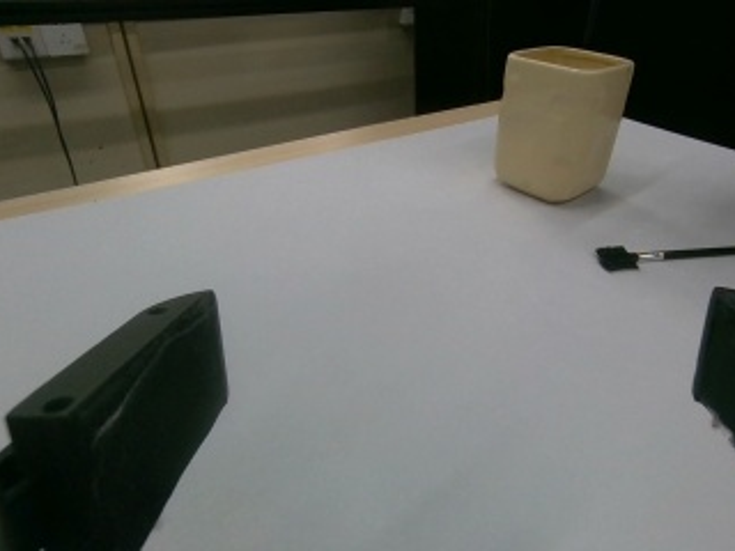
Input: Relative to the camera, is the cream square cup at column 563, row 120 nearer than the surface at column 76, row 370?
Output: no
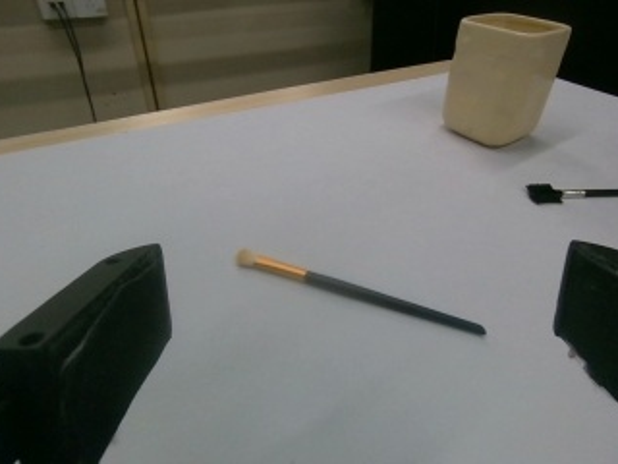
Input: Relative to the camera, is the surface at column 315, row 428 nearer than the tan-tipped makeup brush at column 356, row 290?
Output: yes
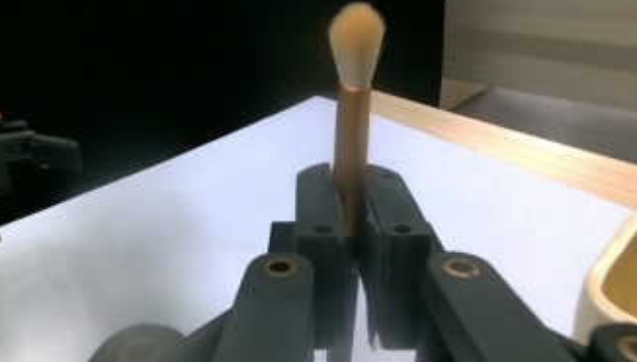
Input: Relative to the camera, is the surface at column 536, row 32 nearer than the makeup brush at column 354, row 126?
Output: no
